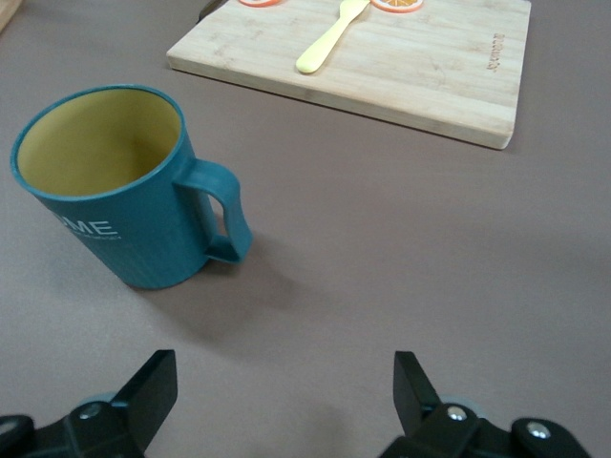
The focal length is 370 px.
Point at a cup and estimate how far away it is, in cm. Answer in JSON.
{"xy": [124, 191], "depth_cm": 16.1}
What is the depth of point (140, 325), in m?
0.226
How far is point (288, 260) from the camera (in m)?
0.250
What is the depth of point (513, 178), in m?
0.289
